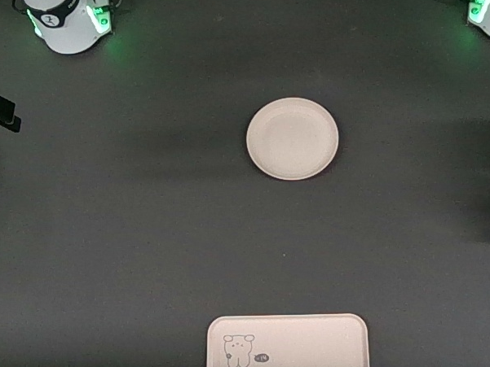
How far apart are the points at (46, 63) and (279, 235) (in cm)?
70.2
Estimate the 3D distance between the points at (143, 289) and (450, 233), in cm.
62.6
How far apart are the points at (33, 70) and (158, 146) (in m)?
0.38
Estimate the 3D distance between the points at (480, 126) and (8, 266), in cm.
103.8
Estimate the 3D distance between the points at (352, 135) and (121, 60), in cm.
57.5
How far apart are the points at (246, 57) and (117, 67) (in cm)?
30.4
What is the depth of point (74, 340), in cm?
103.0
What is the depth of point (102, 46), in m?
1.27
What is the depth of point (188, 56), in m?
1.25
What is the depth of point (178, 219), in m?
1.11
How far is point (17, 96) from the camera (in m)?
1.23
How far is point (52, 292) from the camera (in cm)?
106.9
